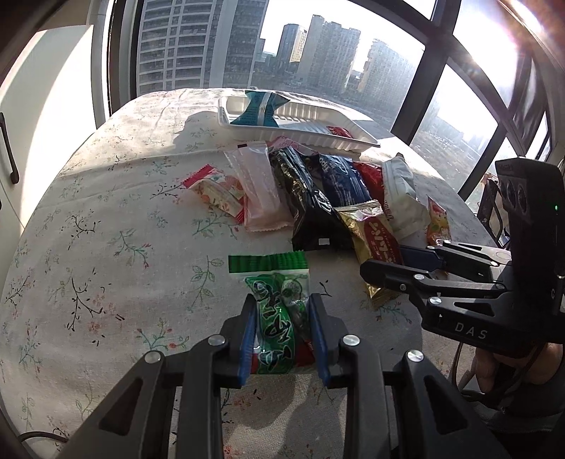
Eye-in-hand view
Input: Which object, the green snack packet seen at [275, 314] or the pink packet seen at [260, 187], has more distance to the camera?
Output: the pink packet
Input: Please tell me the depth of the surface at [330, 386] as seen from the camera.
Output: 2.5 in
Input: Work out which of the surface at [167, 200] and the surface at [198, 304] is closer to the camera.
Output: the surface at [198, 304]
Input: Does the camera see the surface at [239, 163] at a greater distance than the surface at [384, 153]? Write 1 for yes and 0 for no.
Output: 0
